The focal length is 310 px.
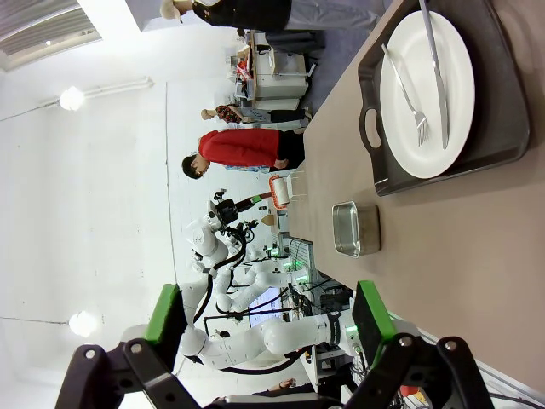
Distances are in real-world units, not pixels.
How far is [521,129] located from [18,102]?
23.218 ft

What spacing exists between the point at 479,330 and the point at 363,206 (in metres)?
0.37

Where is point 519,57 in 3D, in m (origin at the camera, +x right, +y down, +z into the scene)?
(0.267, -0.165, 0.227)

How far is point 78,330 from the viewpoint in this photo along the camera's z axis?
12.648 ft

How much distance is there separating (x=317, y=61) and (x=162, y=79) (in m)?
2.87

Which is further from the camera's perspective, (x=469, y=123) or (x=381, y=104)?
(x=381, y=104)

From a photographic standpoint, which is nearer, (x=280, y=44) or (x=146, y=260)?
(x=280, y=44)

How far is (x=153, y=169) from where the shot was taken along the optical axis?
16.667 feet

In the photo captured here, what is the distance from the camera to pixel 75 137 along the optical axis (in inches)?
188.35

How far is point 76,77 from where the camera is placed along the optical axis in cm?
440.1

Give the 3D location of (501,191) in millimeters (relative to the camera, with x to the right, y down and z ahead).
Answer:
(268, -21, 296)

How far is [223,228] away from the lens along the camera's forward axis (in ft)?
3.96

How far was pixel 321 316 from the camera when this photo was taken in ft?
3.64

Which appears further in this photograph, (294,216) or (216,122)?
(216,122)

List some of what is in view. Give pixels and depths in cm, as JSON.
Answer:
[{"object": "tray", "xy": [512, 110], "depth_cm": 25.9}]

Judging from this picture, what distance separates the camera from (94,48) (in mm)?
3915

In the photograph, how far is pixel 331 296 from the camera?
2.22 metres

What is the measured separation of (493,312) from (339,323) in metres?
0.82
